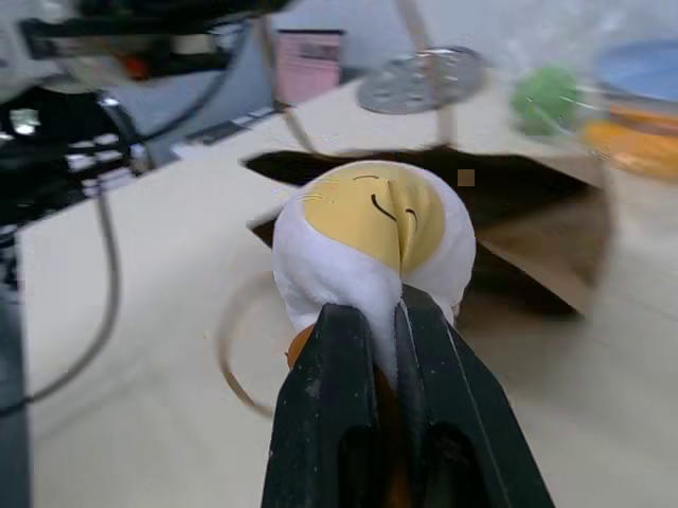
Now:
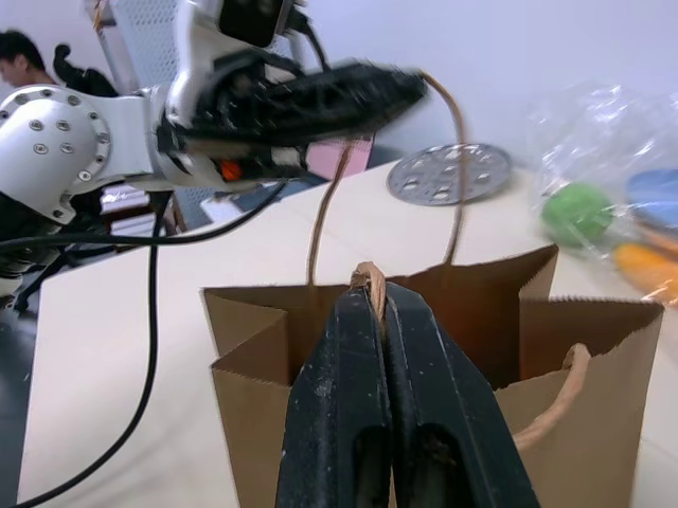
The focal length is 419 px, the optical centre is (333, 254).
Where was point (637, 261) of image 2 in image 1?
[604, 135]
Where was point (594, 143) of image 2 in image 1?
[561, 25]
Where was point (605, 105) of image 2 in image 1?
out of view
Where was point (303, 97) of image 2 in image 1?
out of view
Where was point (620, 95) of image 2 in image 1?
out of view
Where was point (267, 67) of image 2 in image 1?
out of view
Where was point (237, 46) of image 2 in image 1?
out of view
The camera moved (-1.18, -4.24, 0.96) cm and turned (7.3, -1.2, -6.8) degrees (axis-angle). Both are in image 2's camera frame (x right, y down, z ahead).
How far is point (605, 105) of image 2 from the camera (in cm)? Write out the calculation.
Same point in image 1: out of view, so can't triangulate
Estimated depth ≈ 54.7 cm
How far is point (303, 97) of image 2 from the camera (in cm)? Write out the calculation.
Same point in image 1: out of view, so can't triangulate
Estimated depth ≈ 16.4 cm
